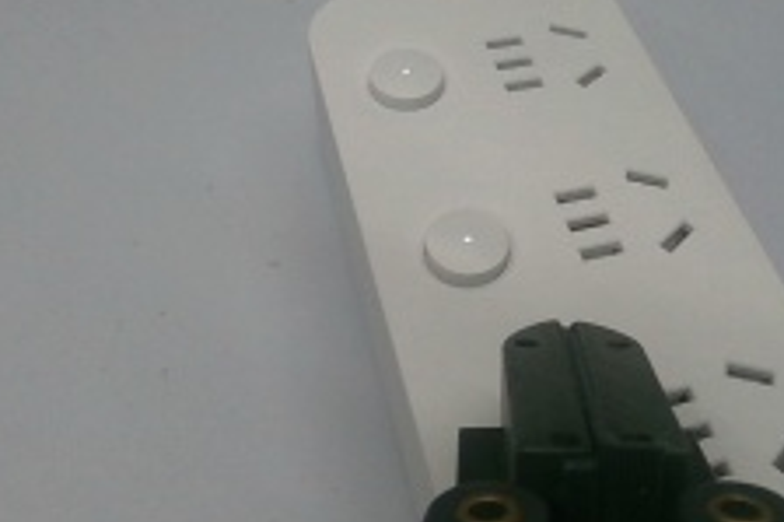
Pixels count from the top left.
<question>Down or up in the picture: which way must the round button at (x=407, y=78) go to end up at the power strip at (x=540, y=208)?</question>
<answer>Down.</answer>
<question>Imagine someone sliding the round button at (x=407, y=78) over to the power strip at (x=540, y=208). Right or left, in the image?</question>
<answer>Right.</answer>
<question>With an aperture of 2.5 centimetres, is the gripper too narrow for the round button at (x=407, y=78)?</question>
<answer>No.</answer>
